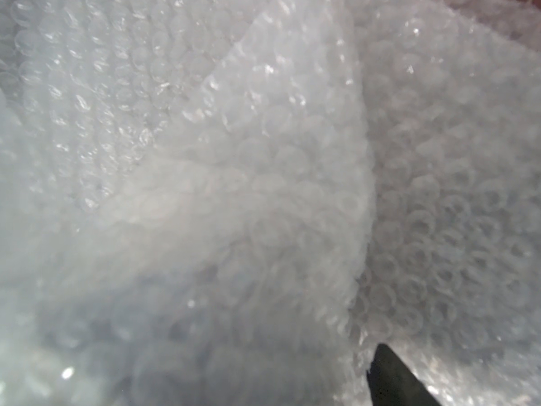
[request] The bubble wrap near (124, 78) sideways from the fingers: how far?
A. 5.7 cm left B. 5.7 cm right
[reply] A. 5.7 cm left
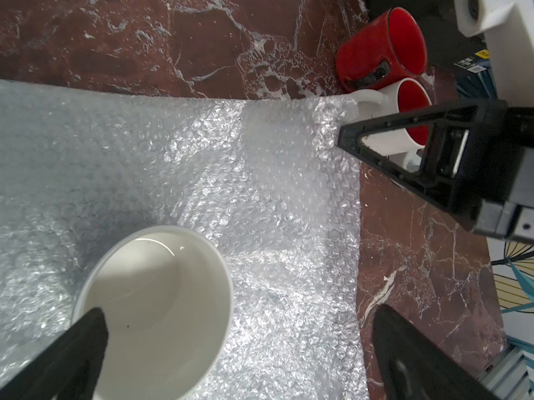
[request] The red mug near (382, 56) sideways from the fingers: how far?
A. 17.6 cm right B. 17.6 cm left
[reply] A. 17.6 cm right
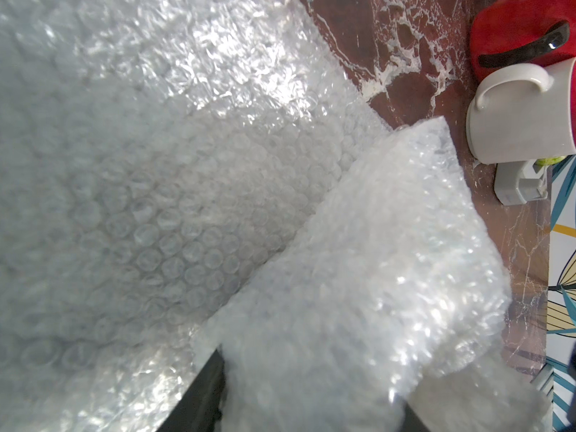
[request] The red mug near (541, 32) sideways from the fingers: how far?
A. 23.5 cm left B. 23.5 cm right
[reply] B. 23.5 cm right
